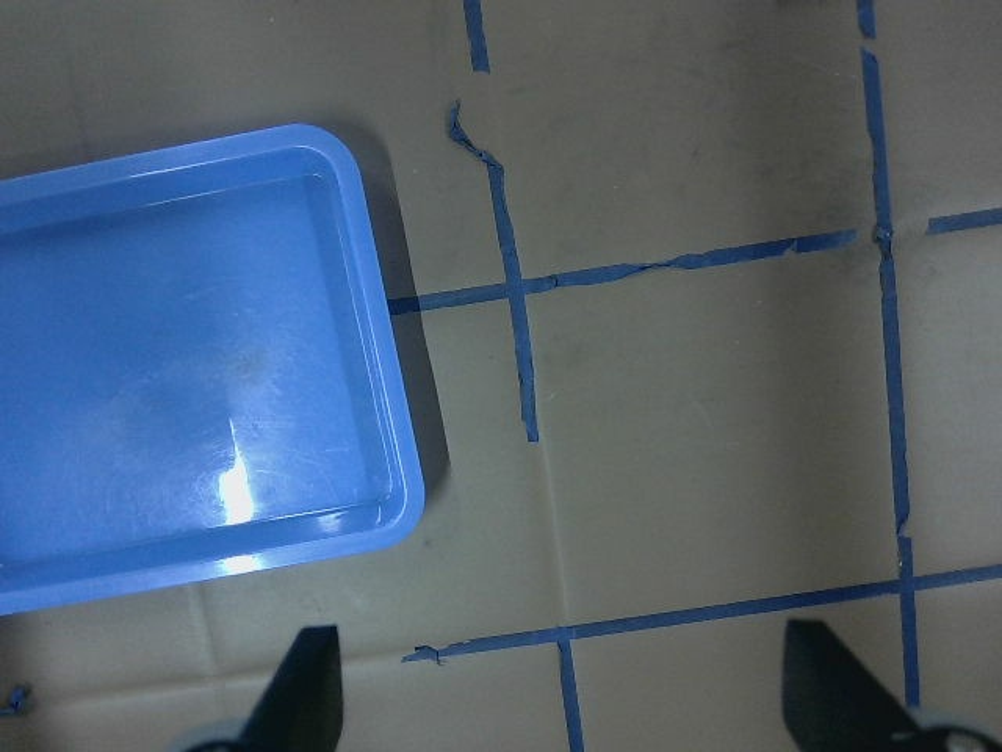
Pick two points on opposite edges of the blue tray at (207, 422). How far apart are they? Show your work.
Physical size ≈ 26.3 cm
Edge pixels: (142, 155), (216, 576)
Size in pixels = √((216 - 142)² + (576 - 155)²) = 427 px
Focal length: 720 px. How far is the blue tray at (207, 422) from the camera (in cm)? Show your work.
Distance = focal length × physical size / size in pixels = 720 × 26.3 / 427 = 44.3 cm
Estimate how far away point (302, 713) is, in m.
0.12
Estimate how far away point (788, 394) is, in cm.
47.5
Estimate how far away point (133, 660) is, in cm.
50.6
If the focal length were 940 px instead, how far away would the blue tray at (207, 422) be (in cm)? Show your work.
Distance = focal length × physical size / size in pixels = 940 × 26.3 / 427 = 57.9 cm
